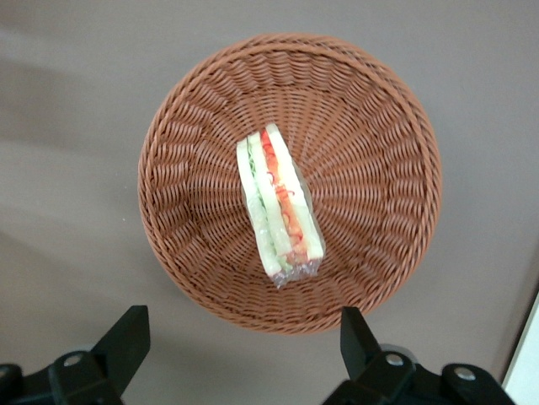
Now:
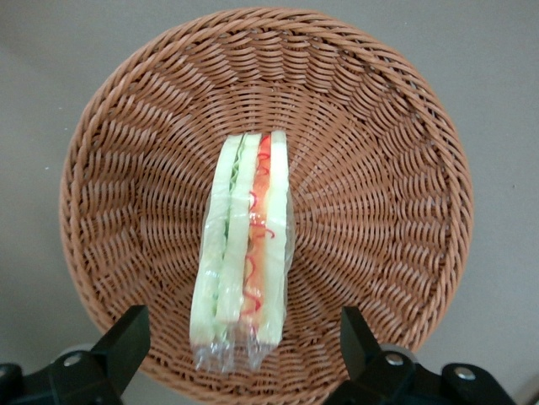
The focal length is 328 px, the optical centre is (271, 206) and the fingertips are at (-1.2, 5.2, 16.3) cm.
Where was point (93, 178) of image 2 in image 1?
[161, 209]
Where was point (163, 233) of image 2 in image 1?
[220, 230]
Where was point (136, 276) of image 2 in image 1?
[214, 267]
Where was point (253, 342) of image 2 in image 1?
[307, 260]
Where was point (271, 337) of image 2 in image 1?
[317, 253]
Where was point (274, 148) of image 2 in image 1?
[272, 137]
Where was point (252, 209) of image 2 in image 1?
[273, 183]
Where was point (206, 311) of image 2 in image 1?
[270, 253]
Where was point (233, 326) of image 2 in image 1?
[290, 255]
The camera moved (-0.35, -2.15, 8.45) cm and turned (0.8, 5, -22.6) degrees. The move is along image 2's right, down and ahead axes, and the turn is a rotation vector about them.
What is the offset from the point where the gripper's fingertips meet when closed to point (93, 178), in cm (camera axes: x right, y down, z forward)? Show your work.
Same point in image 1: (161, 209)
Lens distortion: small
Corrected for the turn = (161, 209) rotated by (-0.8, -5, 22.6) degrees = (136, 164)
Shift in x = 136 − 93 = 43 px
Pixels from centre = 136 − 271 = -135 px
Depth = (focal length × move right − pixels from centre × move ahead) ÷ shift = (328 × (-0.35) − (-135) × 8.45) ÷ 43 = (-114.8 − (-1140.75)) ÷ 43 = 1025.95 ÷ 43 = 23.9 cm
Right of the camera ≈ -13.1 cm
Down from the camera ≈ -2.1 cm
Offset = (right, down, depth) − fingertips = (-13.1, -2.1, 23.9) − (-1.2, 5.2, 16.3) = (-11.9, -7.3, 7.6) cm
Is that point where the fingertips would close? no
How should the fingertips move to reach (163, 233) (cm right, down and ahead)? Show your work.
Same point in image 1: (220, 230)
Lens distortion: small
Corrected for the turn = (220, 230) rotated by (-0.8, -5, 22.6) degrees = (185, 207)
Shift in y = 207 − 233 = -26 px
Pixels from centre = 207 − 206 = 1 px
Depth = (focal length × move down − pixels from centre × move ahead) ÷ shift = (328 × (-2.15) − 1 × 8.45) ÷ (-26) = (-705.2 − 8.45) ÷ (-26) = -713.65 ÷ (-26) = 27.4 cm
Right of the camera = (x − centre x) × depth ÷ focal length = (163 − 271) × 27.4 ÷ 328 = -9.0 cm
Down from the camera = (y − centre y) × depth ÷ focal length = (233 − 206) × 27.4 ÷ 328 = 2.3 cm
Offset = (right, down, depth) − fingertips = (-9.0, 2.3, 27.4) − (-1.2, 5.2, 16.3) = (-7.8, -2.9, 11.1) cm
Is that point where the fingertips would close? no
